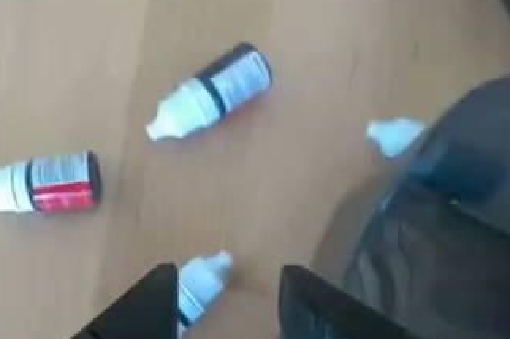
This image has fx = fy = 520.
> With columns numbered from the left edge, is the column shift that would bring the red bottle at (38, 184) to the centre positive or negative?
positive
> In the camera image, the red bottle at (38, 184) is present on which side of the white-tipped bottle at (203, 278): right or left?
left
